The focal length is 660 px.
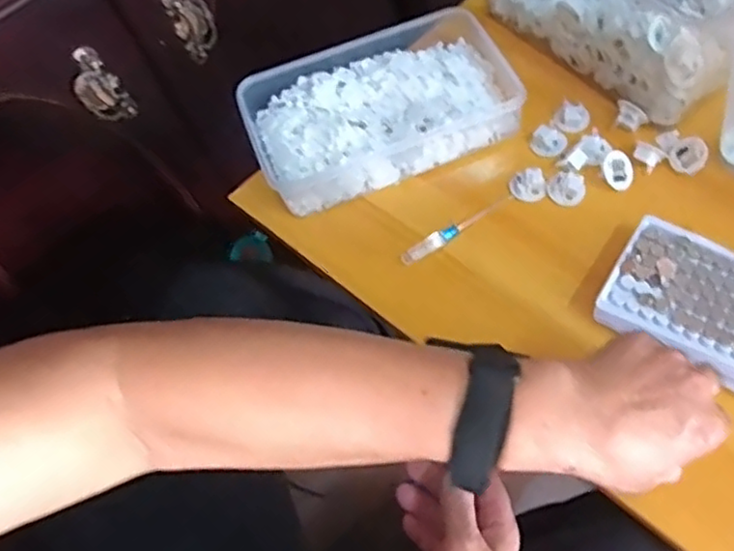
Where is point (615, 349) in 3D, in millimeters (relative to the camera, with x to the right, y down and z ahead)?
(151, 44, 376)

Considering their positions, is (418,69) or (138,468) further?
(418,69)

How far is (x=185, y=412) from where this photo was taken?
0.335 meters

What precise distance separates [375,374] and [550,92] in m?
0.473

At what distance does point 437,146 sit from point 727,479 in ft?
1.180

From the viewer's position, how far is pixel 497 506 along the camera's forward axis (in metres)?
0.459

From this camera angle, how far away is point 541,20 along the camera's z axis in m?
0.607

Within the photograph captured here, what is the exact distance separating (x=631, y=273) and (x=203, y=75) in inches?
22.62

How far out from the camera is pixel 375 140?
0.609m

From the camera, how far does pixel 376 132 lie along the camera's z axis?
614mm

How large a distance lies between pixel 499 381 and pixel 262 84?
40.6 cm

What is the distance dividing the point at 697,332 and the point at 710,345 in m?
0.013

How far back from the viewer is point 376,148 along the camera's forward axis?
1.988ft

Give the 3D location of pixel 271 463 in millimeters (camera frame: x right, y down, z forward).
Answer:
(-45, 97, 361)

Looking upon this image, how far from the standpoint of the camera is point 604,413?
34.0 centimetres

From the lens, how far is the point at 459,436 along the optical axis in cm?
34.1

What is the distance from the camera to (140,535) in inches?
21.73

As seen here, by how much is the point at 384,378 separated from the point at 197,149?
60.4 centimetres

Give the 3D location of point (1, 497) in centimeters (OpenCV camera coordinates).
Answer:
(-14.7, 9.1, 31.1)
